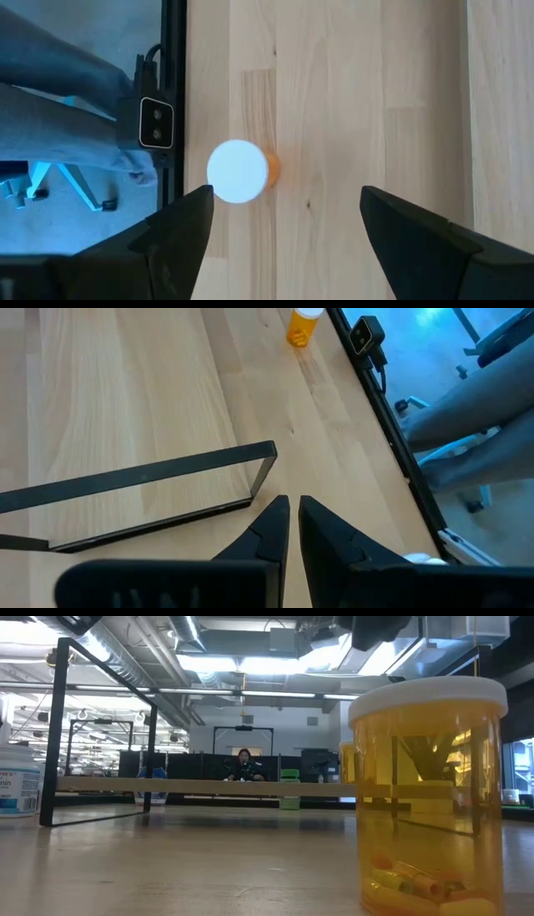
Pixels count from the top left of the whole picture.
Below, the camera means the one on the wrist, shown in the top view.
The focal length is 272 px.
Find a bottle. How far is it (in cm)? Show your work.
Location: (242, 170)
Edge pixels: (243, 140), (243, 202)
Size in pixels = 202 - 140 = 62 px
True size ≈ 4.4 cm
Distance from the camera = focal length · true size / size in pixels = 272 · 4.4 / 62 = 19.3 cm
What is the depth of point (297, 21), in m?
0.255
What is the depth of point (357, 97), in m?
0.240
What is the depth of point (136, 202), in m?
1.202
